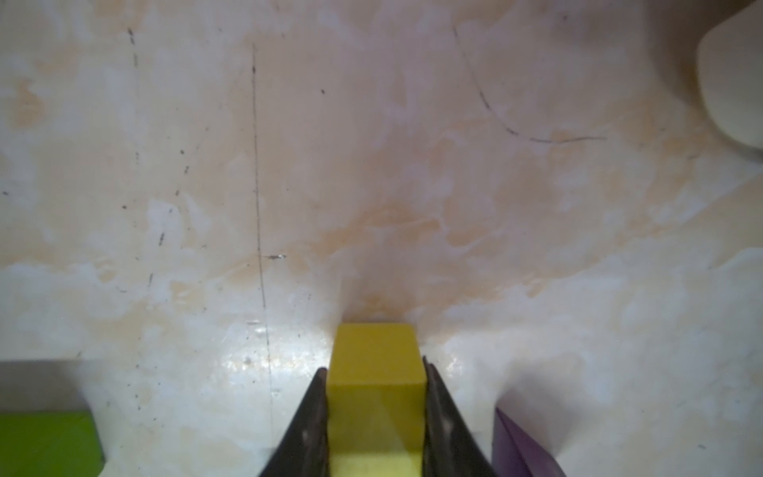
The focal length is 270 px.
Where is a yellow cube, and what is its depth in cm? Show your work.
Location: (377, 376)
Edge pixels: (328, 400), (424, 399)
Size in pixels = sqrt((424 - 328)^2 + (400 - 399)^2) = 96 px
Physical size ≈ 2.8 cm
Depth = focal length * physical size / size in pixels = 270 * 2.8 / 96 = 7.9 cm
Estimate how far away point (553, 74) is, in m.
0.090
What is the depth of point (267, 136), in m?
0.093
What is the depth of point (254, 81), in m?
0.090
